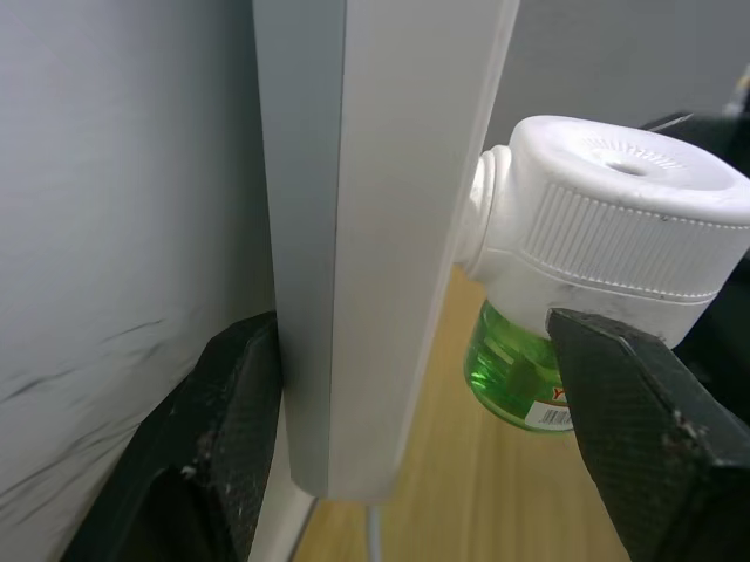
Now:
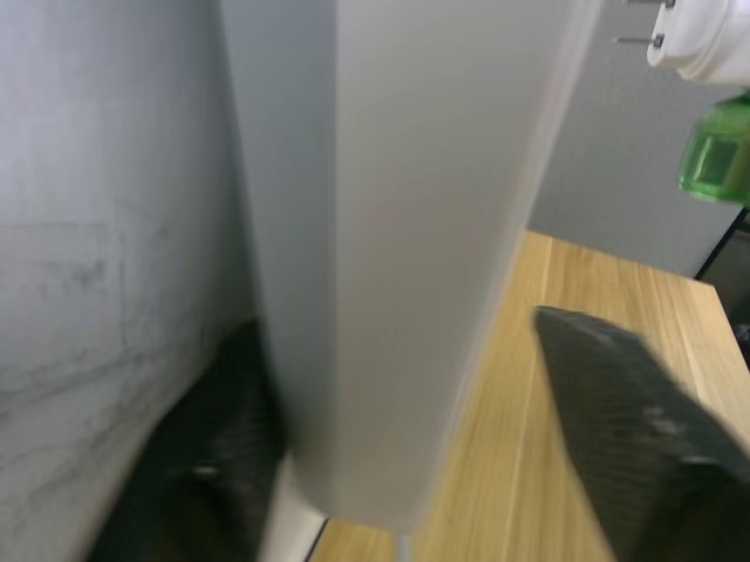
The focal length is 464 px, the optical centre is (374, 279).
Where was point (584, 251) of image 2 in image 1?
hidden
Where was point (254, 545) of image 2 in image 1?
on the gripper
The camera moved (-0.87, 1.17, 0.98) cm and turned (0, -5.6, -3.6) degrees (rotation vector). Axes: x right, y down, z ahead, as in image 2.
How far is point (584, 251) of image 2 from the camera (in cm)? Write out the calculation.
Same point in image 1: hidden, so can't triangulate
Depth ≈ 59.0 cm
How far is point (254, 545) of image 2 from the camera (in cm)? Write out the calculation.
Same point in image 1: it moves with the camera, so can't triangulate
Depth ≈ 6.8 cm
